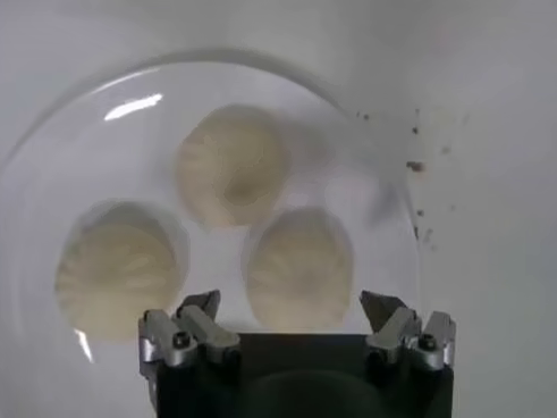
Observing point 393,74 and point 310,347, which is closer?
point 310,347

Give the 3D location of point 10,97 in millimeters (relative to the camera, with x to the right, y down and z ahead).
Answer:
(-195, -81, 266)

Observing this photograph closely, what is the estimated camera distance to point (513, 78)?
1.050 feet

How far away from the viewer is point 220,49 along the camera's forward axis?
0.940ft

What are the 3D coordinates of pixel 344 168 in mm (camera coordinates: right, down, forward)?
(51, -31, 288)

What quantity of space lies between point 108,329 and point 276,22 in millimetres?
259

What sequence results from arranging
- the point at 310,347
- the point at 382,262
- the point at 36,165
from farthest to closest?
1. the point at 382,262
2. the point at 36,165
3. the point at 310,347

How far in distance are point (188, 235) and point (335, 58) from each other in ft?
0.596

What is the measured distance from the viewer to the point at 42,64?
269 mm

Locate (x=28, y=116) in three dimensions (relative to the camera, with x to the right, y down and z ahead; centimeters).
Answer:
(-18.3, -6.8, 26.8)

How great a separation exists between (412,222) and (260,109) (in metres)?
0.153

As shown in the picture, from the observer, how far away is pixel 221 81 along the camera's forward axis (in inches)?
10.53

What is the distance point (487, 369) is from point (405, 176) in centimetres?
17.9

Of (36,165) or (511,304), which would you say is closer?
(36,165)

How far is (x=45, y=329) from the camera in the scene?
0.260m

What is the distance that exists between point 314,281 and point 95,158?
0.186m

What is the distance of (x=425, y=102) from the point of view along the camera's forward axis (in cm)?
30.9

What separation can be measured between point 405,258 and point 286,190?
0.108m

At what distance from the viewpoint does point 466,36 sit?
314 millimetres

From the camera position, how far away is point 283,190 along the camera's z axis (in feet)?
0.945

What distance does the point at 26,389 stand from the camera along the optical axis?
9.98 inches

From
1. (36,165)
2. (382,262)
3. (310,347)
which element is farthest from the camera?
(382,262)

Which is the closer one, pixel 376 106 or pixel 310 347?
pixel 310 347
